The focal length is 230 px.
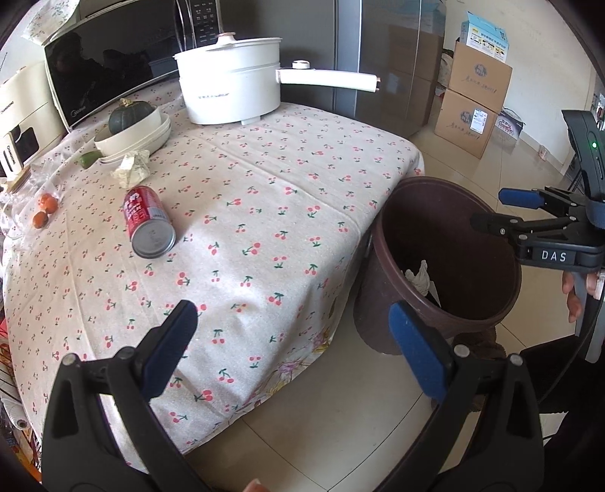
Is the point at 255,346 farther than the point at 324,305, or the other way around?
the point at 324,305

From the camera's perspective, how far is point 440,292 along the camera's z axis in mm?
447

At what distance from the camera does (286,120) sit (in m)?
0.424

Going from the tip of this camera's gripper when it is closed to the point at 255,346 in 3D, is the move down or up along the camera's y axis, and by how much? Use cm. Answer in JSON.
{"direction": "down", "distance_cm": 5.3}

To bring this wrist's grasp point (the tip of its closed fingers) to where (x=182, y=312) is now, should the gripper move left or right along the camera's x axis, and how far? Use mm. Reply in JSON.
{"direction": "left", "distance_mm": 48}

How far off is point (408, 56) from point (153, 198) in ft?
2.804

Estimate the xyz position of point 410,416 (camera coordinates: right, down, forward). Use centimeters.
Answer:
(24.9, 37.6, 33.3)

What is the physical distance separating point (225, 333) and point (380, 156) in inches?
12.36

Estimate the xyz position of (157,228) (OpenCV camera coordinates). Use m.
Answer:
(-0.138, -0.009, 0.209)

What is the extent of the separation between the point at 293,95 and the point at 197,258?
0.620 metres

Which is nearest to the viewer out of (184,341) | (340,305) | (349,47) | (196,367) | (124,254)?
(184,341)

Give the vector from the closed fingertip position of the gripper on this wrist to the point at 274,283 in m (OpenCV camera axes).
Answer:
(-0.015, 0.003, 0.060)

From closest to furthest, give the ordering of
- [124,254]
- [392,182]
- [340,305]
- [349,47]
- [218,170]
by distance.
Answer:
[124,254] < [392,182] < [218,170] < [340,305] < [349,47]

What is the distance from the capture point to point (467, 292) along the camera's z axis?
35.4 centimetres

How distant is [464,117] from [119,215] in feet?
4.734

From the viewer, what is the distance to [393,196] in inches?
12.46

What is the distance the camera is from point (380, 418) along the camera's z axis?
340mm

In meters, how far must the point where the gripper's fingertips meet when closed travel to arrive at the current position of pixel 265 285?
0.063

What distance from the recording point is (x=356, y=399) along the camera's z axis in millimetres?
373

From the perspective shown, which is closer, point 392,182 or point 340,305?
point 392,182

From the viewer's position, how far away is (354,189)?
269mm

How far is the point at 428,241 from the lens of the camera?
1.369 ft

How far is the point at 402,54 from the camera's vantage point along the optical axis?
0.500 metres

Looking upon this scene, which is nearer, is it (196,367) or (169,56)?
(196,367)

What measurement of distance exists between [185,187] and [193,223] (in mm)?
79

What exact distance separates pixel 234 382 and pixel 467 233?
43.8 centimetres

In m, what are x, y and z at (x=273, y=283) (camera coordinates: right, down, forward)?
(-0.016, 0.038, 0.191)
